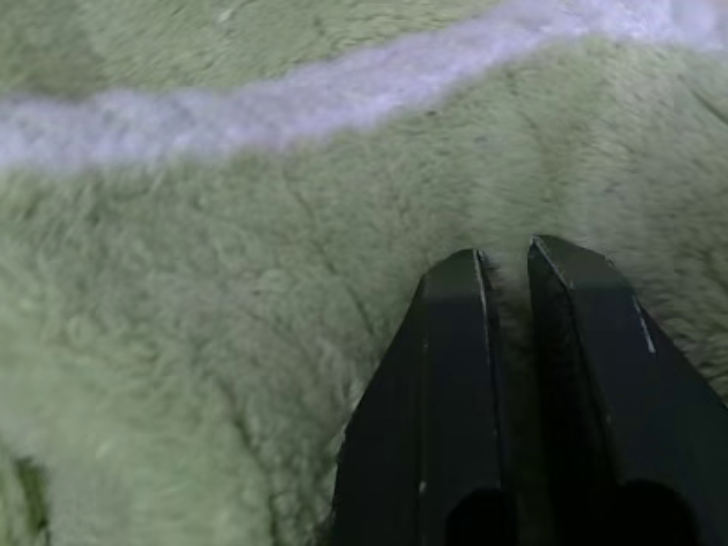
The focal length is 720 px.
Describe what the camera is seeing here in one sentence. A black two-jaw gripper is over a fuzzy green fabric with a pale whitish-lavender stripe running across it.
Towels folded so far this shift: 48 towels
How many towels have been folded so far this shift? 48 towels
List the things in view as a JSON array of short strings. ["green fuzzy fabric", "whitish stripe on the fabric", "black gripper jaws"]
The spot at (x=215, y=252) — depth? about 8.4 cm
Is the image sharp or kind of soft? Soft, somewhat blurry
